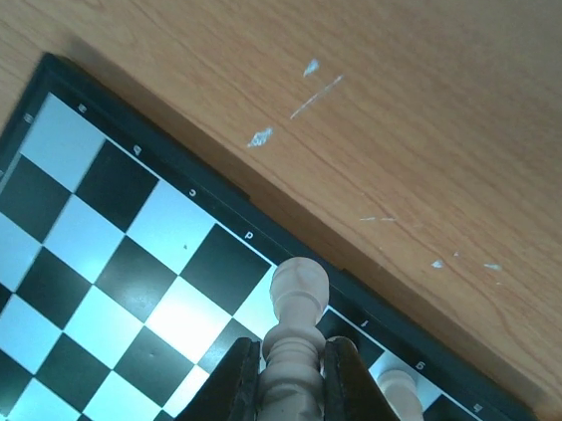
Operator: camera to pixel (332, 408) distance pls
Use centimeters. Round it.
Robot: ~7 centimeters
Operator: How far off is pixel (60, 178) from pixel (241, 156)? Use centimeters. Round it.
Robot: ~9 centimeters
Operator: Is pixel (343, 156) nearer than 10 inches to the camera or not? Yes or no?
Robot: yes
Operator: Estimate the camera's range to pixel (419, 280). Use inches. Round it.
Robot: ~7 inches
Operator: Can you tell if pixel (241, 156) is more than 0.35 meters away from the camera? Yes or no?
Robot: no
